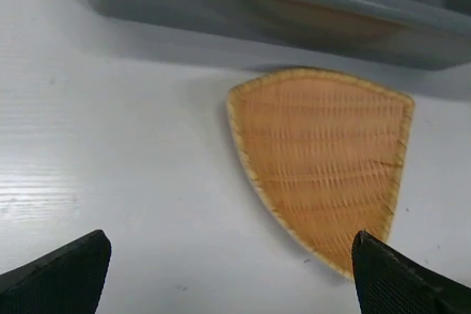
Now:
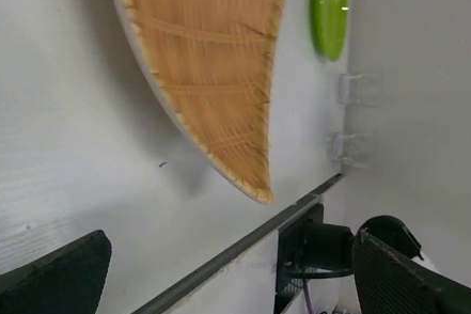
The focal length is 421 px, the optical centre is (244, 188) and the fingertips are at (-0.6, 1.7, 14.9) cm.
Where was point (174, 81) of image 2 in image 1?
[305, 209]
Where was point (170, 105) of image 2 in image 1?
[284, 225]
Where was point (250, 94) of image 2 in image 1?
[377, 209]
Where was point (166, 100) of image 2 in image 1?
[281, 223]
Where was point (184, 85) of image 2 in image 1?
[314, 211]
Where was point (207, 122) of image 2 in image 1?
[332, 233]
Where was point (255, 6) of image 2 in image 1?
[382, 147]
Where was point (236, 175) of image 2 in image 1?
[340, 267]
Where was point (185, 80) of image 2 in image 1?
[316, 207]
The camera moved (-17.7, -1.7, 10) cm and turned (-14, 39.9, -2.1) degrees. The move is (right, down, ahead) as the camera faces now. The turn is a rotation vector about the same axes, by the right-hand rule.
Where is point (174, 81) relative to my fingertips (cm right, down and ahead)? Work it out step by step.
Match in image 1: (305, 209)
Lens distortion: small
With the camera's turn undone = (305, 209) rotated by (14, -39.9, 2.1) degrees = (-18, 91)
Parallax in x = -18 - 174 = -192 px
Pixels from centre = -18 - 244 = -262 px
Depth = (focal length * move right - pixels from centre * move ahead) / parallax = (421 * (-17.7) - (-262) * 10) / (-192) = (-7451.7 - (-2620)) / (-192) = -4831.7 / (-192) = 25.2 cm
Right of the camera = (x - centre x) * depth / focal length = (174 - 244) * 25.2 / 421 = -4.2 cm
Down from the camera = (y - centre y) * depth / focal length = (81 - 188) * 25.2 / 421 = -6.4 cm
Offset = (right, down, depth) - fingertips = (-4.2, -6.4, 25.2) - (-0.6, 1.7, 14.9) = (-3.6, -8.1, 10.3) cm
Would closing now pinch that exact spot? no
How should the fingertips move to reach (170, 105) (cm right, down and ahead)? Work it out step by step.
Match in image 1: (284, 225)
Lens distortion: small
With the camera's turn undone = (284, 225) rotated by (14, -39.9, 2.1) degrees = (-48, 109)
Parallax in x = -48 - 170 = -218 px
Pixels from centre = -48 - 244 = -292 px
Depth = (focal length * move right - pixels from centre * move ahead) / parallax = (421 * (-17.7) - (-292) * 10) / (-218) = (-7451.7 - (-2920)) / (-218) = -4531.7 / (-218) = 20.8 cm
Right of the camera = (x - centre x) * depth / focal length = (170 - 244) * 20.8 / 421 = -3.7 cm
Down from the camera = (y - centre y) * depth / focal length = (105 - 188) * 20.8 / 421 = -4.1 cm
Offset = (right, down, depth) - fingertips = (-3.7, -4.1, 20.8) - (-0.6, 1.7, 14.9) = (-3.1, -5.8, 5.9) cm
Would closing now pinch that exact spot? no
